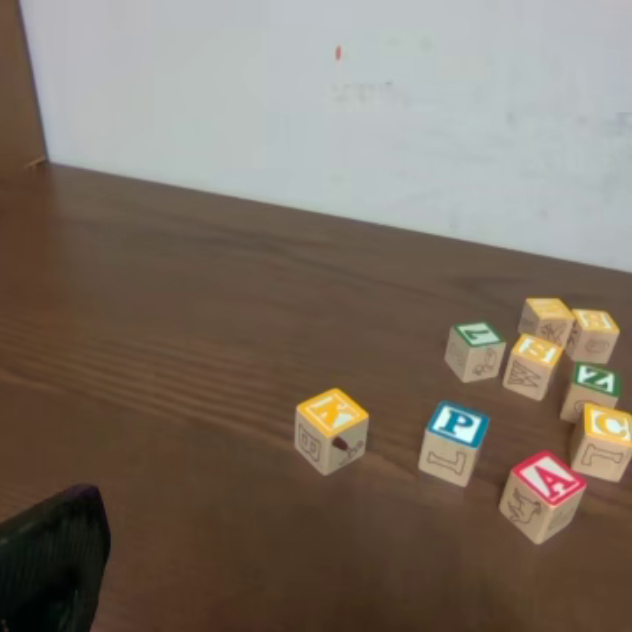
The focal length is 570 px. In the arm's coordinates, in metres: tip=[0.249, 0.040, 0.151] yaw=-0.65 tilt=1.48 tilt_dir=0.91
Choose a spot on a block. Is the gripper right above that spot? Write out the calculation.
Block: pixel (545, 488)
Going straight down, the gripper lands: below the image
Offset right in the image ≈ 0.099 m
Offset up in the image ≈ 0.137 m
Image right, in the arm's axes = (cos(yaw), sin(yaw)) = (cos(-0.65), sin(-0.65)) = (0.796, -0.605)
Image up, in the arm's axes = (-sin(yaw), cos(yaw)) = (0.605, 0.796)
Move = offset right × image right + offset up × image up = 0.099 × (0.796, -0.605) + 0.137 × (0.605, 0.796) = (0.162, 0.049) m
New position = tip + move = (0.249, 0.040) + (0.162, 0.049) = (0.411, 0.089) m
Length of the move = √(0.162² + 0.049²) = 0.169 m
Lined up (within 0.02 m)? 0.169 ≥ 0.02, so no
